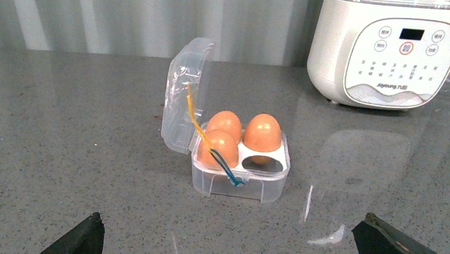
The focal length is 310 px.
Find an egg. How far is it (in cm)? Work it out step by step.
Pixel: (227, 121)
Opposite edges: (211, 118), (241, 130)
Apparent span = sqrt((241 - 211)^2 + (130 - 118)^2) = 32 px
Actual span ≈ 3.5 cm
Depth = focal length * actual span / apparent span = 310 * 3.5 / 32 = 33.9 cm
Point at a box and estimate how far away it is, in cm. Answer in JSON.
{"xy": [265, 179], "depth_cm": 29.2}
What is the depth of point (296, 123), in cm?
46.8
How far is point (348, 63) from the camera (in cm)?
46.5
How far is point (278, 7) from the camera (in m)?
0.679
